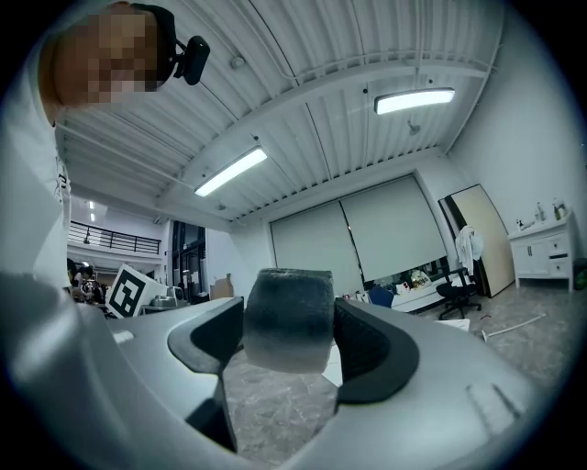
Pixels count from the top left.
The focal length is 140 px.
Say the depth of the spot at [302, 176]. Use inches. About 102.5 in.
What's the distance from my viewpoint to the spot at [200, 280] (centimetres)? About 457.1 cm.
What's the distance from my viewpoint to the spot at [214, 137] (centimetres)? About 141.1 cm.
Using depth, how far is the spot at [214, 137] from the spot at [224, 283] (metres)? About 3.546 m.
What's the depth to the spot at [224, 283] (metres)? About 3.576 m.
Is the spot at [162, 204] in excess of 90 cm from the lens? Yes.
